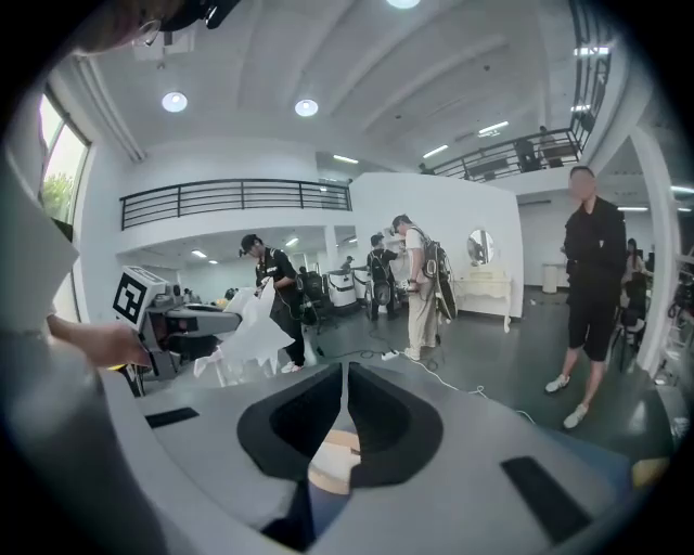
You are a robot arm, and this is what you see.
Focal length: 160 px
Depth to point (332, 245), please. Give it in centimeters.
About 435.8 cm
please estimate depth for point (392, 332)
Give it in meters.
About 2.694 m
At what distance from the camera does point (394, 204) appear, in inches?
About 138.3 in
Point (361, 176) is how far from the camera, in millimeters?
About 4119 mm
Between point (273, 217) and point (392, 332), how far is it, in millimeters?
About 3515 mm
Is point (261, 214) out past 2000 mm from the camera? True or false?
True
